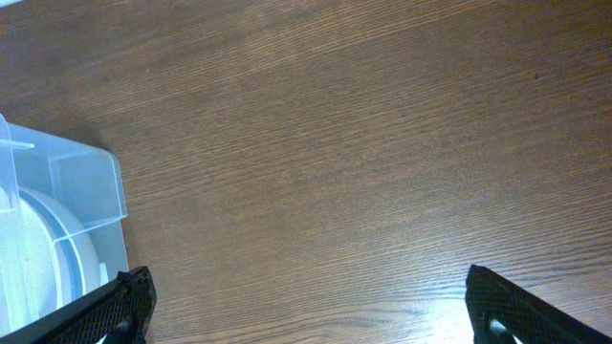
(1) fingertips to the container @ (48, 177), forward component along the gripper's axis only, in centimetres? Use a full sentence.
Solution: The gripper's remaining advance to be level with the container @ (48, 177) is 22.0 cm.
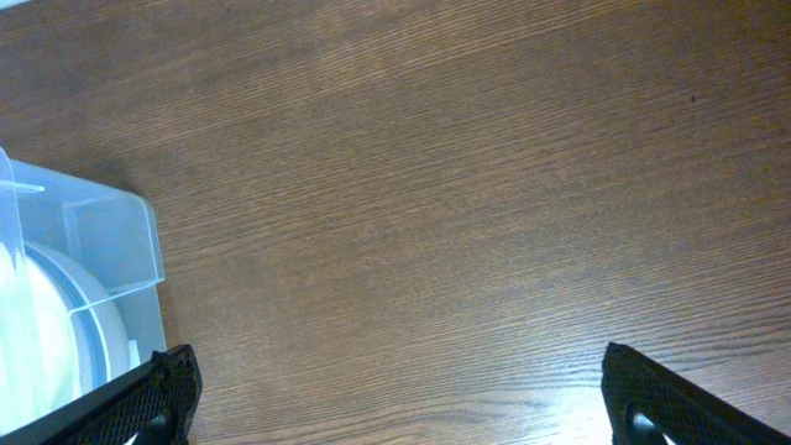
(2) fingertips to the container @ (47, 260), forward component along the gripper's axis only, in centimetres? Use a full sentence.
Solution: The gripper's remaining advance to be level with the container @ (47, 260) is 16.6 cm.
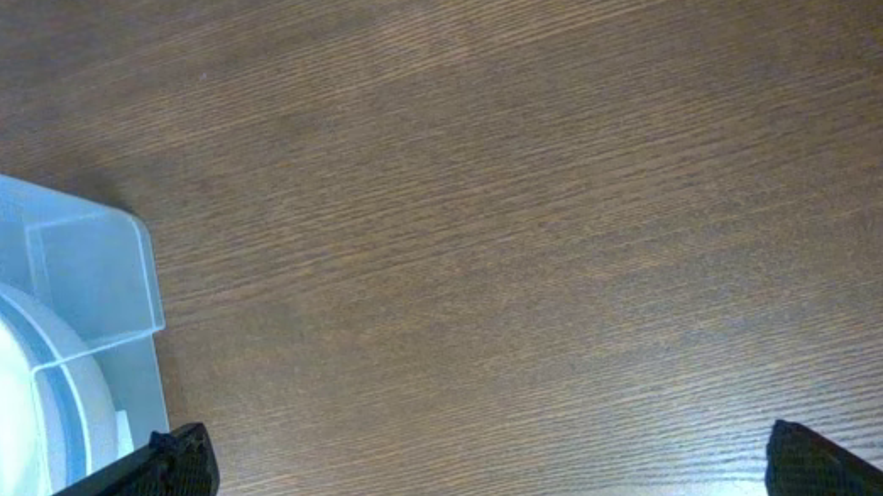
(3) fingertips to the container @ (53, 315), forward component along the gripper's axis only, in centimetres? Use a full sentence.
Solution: The gripper's remaining advance to be level with the container @ (53, 315) is 18.4 cm.
